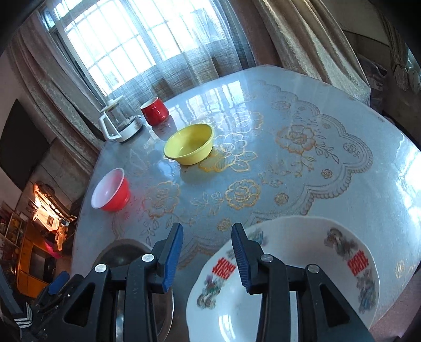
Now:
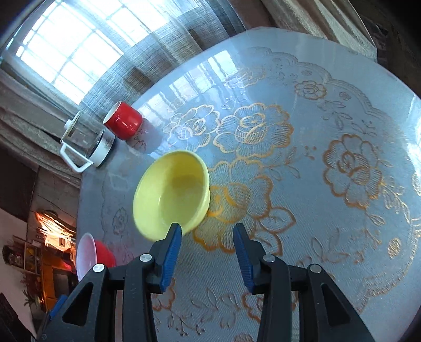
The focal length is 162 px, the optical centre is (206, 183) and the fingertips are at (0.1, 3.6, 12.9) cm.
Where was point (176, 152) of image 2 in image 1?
[196, 124]
